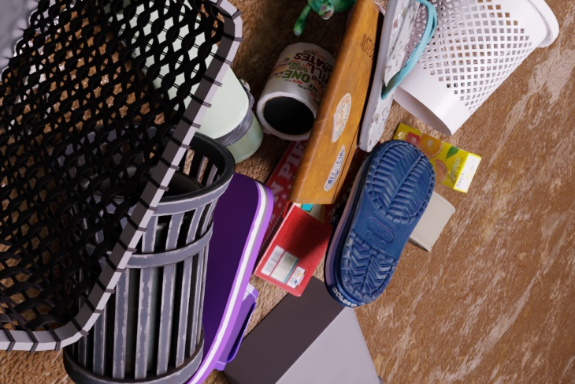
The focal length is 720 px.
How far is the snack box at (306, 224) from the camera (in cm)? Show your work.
Edges: (300, 143), (277, 286)
Physical size: about 18.9 cm
Apparent size = sqrt((300 - 277)^2 + (286 - 143)^2) = 145 px
Distance from the camera = focal length * physical size / apparent size = 720 * 18.9 / 145 = 93.8 cm
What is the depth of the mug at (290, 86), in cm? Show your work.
Edges: (313, 44), (277, 137)
Physical size: about 11.7 cm
Apparent size = sqrt((313 - 277)^2 + (137 - 44)^2) = 100 px
Distance from the camera = focal length * physical size / apparent size = 720 * 11.7 / 100 = 84.2 cm
